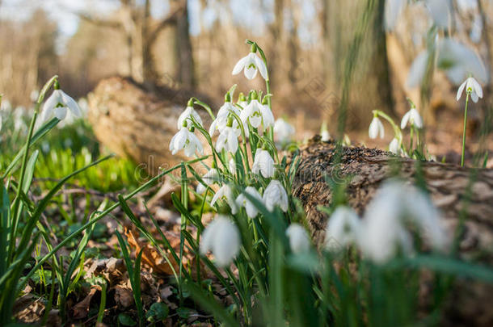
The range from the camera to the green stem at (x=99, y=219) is twenty-eight centimetres.
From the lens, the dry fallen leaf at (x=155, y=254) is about thirty-seven centimetres away.
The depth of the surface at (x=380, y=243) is seventeen centimetres.
